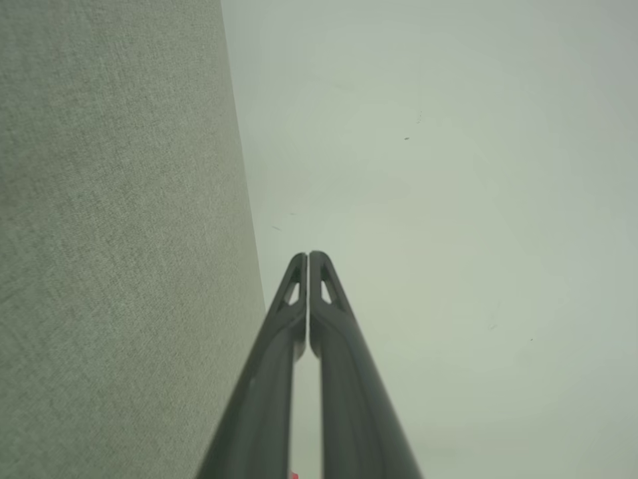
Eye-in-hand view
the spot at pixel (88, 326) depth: 16.4 centimeters
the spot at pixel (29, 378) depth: 13.2 centimeters
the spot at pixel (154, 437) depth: 21.9 centimeters
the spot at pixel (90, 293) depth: 16.6 centimeters
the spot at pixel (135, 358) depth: 20.2 centimeters
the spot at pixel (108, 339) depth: 17.8 centimeters
